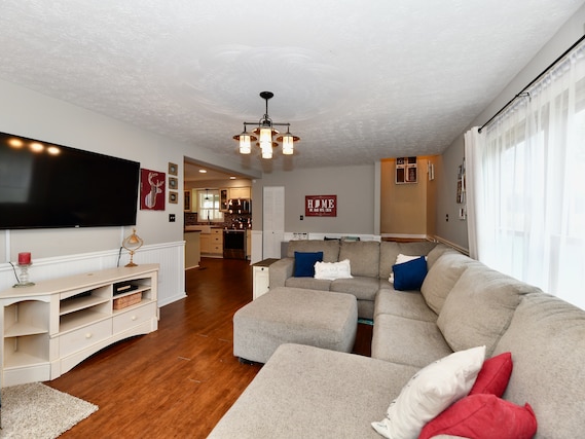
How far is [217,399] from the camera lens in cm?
186

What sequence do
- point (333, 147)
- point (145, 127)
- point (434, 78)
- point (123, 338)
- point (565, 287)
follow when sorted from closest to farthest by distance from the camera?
point (565, 287) → point (434, 78) → point (123, 338) → point (145, 127) → point (333, 147)

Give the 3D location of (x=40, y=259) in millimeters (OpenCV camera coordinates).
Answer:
(-2367, 376, 2461)

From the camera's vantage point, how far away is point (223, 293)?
444 cm

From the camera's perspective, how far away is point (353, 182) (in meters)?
6.20

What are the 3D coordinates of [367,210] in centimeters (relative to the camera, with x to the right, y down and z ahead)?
(171, -21, 611)

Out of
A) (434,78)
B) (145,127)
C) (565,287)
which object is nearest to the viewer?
(565,287)

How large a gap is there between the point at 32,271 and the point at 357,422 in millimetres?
2986

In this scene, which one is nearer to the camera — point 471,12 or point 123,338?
point 471,12

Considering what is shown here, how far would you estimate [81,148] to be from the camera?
278 centimetres

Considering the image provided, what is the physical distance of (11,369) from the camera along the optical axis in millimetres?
1969

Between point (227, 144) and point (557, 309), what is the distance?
402 centimetres

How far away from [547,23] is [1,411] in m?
4.11

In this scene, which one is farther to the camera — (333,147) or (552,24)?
(333,147)

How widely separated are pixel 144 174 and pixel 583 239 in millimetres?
4058

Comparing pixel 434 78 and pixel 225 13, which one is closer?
pixel 225 13

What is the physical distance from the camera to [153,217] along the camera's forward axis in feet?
11.9

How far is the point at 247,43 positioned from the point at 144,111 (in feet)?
5.69

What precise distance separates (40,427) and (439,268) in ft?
10.4

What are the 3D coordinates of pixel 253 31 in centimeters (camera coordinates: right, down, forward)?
(-24, -114, 160)

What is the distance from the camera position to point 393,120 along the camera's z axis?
3.20 m

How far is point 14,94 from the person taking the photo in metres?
2.29

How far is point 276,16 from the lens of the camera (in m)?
1.48
